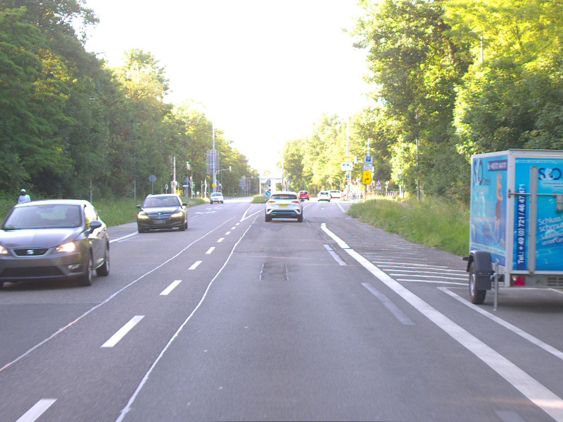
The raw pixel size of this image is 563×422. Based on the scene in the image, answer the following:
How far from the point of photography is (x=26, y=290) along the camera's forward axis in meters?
19.1

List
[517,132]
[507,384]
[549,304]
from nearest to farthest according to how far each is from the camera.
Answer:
[507,384] → [549,304] → [517,132]

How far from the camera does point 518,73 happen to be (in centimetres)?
4468

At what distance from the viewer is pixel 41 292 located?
18538 millimetres

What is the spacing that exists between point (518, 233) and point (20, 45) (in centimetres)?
5651

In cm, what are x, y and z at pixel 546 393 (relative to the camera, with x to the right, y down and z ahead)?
(204, 140, 928)

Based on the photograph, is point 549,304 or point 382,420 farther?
point 549,304

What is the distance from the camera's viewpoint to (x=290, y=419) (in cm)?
803

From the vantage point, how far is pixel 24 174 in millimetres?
66291

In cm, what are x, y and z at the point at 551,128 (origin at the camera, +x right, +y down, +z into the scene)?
(952, -291, 4240)

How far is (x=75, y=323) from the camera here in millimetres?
13998

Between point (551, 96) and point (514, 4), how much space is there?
28.5 ft

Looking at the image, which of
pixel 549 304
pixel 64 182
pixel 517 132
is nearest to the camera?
pixel 549 304

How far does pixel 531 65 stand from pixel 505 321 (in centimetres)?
3154

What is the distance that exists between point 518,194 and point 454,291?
11.9ft

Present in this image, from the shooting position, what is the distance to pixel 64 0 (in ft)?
260

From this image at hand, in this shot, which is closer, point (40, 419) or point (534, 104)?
point (40, 419)

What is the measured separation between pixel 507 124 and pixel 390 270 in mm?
21540

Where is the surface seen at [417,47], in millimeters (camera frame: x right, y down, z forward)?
(7480, -8918, 66030)

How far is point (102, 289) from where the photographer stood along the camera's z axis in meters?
18.9

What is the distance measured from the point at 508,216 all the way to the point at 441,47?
50926 mm

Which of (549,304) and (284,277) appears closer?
(549,304)

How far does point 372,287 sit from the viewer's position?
19.4 metres
